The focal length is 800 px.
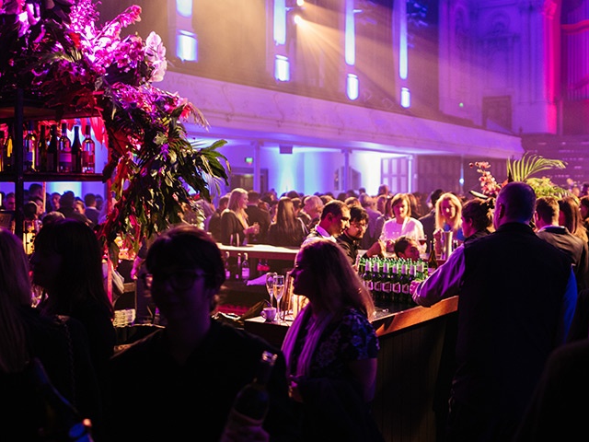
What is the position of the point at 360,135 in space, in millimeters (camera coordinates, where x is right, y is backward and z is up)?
(1294, -15744, 1669)

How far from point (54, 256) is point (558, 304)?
2102mm

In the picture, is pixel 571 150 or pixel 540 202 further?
pixel 571 150

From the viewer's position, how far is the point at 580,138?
2353cm

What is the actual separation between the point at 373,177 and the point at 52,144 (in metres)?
17.6

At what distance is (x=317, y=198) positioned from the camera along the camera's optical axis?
941 cm

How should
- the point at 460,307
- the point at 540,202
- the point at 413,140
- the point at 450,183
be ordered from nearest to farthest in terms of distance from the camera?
the point at 460,307
the point at 540,202
the point at 413,140
the point at 450,183

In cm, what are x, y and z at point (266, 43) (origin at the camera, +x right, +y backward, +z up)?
(-55, -1663, 362)

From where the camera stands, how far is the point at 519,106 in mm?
26624

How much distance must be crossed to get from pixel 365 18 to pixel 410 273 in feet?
58.1

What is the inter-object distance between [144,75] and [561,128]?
24.4 m

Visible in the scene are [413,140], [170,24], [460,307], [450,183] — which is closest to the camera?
[460,307]

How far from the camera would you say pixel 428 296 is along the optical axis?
3.72 m

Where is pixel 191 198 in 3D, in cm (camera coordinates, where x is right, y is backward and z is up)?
(-47, -379, 10)

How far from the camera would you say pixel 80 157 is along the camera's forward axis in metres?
3.87

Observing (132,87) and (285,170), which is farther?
(285,170)

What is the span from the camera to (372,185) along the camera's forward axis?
2124cm

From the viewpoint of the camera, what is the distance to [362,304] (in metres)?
2.70

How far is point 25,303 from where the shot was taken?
213 centimetres

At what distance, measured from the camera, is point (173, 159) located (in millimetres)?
3601

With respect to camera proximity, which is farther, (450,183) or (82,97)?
(450,183)

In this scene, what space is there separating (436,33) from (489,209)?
21.3 meters

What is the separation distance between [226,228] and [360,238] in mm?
2744
